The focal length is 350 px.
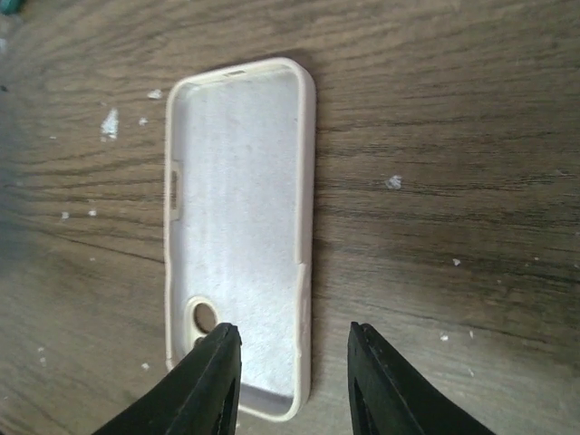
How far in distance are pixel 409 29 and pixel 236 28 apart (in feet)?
0.267

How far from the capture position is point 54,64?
0.809ft

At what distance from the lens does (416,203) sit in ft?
0.418

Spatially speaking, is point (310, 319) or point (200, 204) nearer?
point (310, 319)

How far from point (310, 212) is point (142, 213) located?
0.110 metres

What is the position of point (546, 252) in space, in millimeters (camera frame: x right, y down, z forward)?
(80, 11, 108)

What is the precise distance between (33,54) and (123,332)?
21.6 centimetres

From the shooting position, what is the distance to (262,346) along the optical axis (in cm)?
16.2

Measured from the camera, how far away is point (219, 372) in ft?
0.239

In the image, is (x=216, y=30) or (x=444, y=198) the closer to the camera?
(x=444, y=198)

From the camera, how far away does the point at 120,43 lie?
8.25 inches

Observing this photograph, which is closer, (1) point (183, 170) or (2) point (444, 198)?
(2) point (444, 198)

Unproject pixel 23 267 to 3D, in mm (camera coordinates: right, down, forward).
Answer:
(-211, 40, 278)

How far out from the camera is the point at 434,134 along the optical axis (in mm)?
124

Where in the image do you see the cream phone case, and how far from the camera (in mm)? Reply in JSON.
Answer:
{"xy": [237, 227], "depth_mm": 167}

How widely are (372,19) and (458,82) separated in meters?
0.041

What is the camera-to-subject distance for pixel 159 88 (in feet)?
0.633

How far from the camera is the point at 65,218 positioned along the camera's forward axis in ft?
0.803
